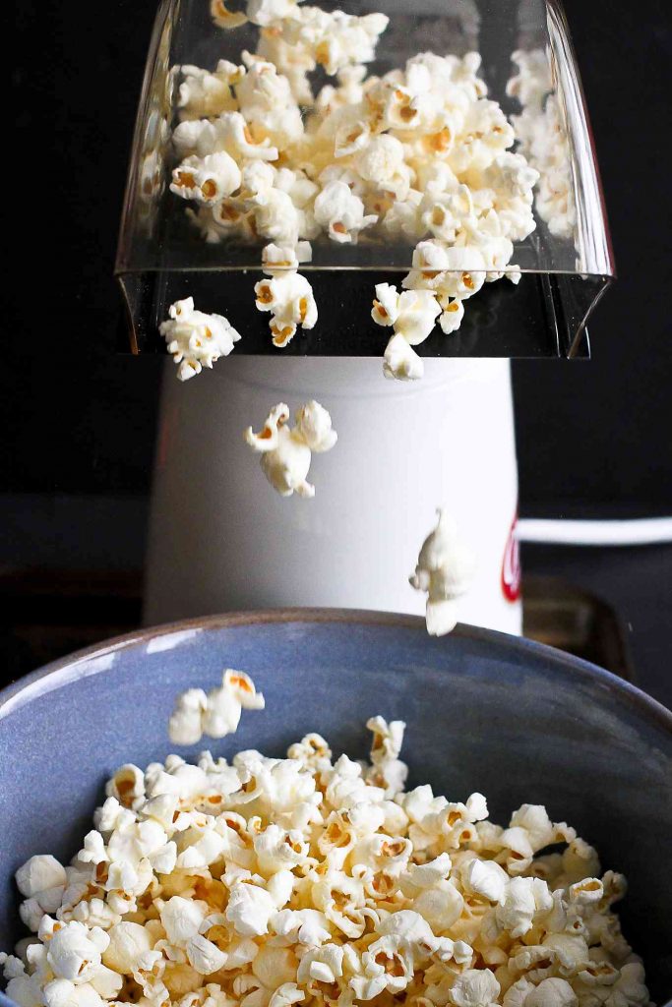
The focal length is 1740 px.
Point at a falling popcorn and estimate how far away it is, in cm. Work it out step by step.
Location: (444, 574)
Opposite edges: (439, 635), (448, 513)
Span in pixels = √((448 − 439)² + (635 − 513)²) = 122 px
True span ≈ 4.2 cm
Distance from the camera = focal length × true span / span in pixels = 1740 × 4.2 / 122 = 59.9 cm
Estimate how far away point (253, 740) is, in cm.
66.5
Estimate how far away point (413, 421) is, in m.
0.664
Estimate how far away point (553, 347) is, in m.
0.661
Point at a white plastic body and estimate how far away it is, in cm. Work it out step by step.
Location: (350, 489)
Opposite edges: (152, 506), (514, 470)
Span in pixels = √((514 − 152)² + (506 − 470)²) = 364 px
True span ≈ 14.3 cm
Distance from the camera = focal length × true span / span in pixels = 1740 × 14.3 / 364 = 68.4 cm
